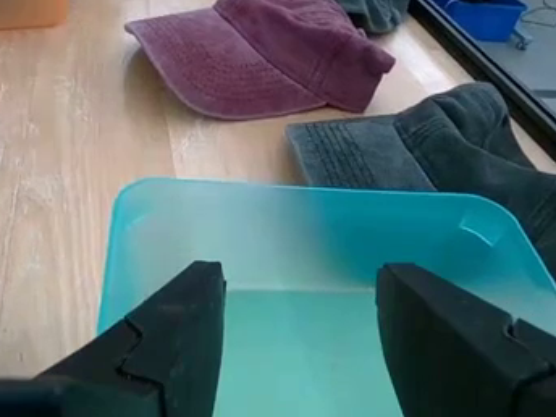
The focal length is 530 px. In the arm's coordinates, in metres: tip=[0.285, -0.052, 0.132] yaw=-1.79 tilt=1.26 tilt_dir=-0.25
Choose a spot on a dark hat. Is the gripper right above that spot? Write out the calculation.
Dark hat: pixel (443, 147)
Spot straight below the gripper: below the picture
Gap right in the picture ≈ 0.114 m
Gap up in the picture ≈ 0.183 m
Picture right, in the arm's axes = (cos(yaw), sin(yaw)) = (cos(-1.79), sin(-1.79)) = (-0.217, -0.976)
Picture up, in the arm's axes = (-sin(yaw), cos(yaw)) = (0.976, -0.217)
Move = gap right × picture right + gap up × picture up = 0.114 × (-0.217, -0.976) + 0.183 × (0.976, -0.217) = (0.154, -0.151) m
Target = tip + move = (0.285, -0.052) + (0.154, -0.151) = (0.439, -0.203) m
Distance to move = √(0.154² + (-0.151)²) = 0.216 m
Lined up (within 0.02 m)? 0.216 ≥ 0.02, so no
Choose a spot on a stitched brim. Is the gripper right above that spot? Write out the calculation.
Stitched brim: pixel (220, 76)
Spot straight below the gripper: below the picture
Gap right in the picture ≈ -0.023 m
Gap up in the picture ≈ 0.269 m
Picture right, in the arm's axes = (cos(yaw), sin(yaw)) = (cos(-1.79), sin(-1.79)) = (-0.217, -0.976)
Picture up, in the arm's axes = (-sin(yaw), cos(yaw)) = (0.976, -0.217)
Move = gap right × picture right + gap up × picture up = -0.023 × (-0.217, -0.976) + 0.269 × (0.976, -0.217) = (0.268, -0.036) m
Target = tip + move = (0.285, -0.052) + (0.268, -0.036) = (0.553, -0.088) m
Distance to move = √(0.268² + (-0.036)²) = 0.270 m
Lined up (within 0.02 m)? 0.270 ≥ 0.02, so no
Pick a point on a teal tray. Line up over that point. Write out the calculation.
Teal tray: pixel (303, 240)
Spot straight below the gripper: below the picture
Gap right in the picture ≈ 0.027 m
Gap up in the picture ≈ 0.110 m
Picture right, in the arm's axes = (cos(yaw), sin(yaw)) = (cos(-1.79), sin(-1.79)) = (-0.217, -0.976)
Picture up, in the arm's axes = (-sin(yaw), cos(yaw)) = (0.976, -0.217)
Move = gap right × picture right + gap up × picture up = 0.027 × (-0.217, -0.976) + 0.110 × (0.976, -0.217) = (0.102, -0.050) m
Target = tip + move = (0.285, -0.052) + (0.102, -0.050) = (0.387, -0.102) m
Distance to move = √(0.102² + (-0.050)²) = 0.114 m
Lined up to begin with (within 0.02 m)? 0.114 ≥ 0.02, so no
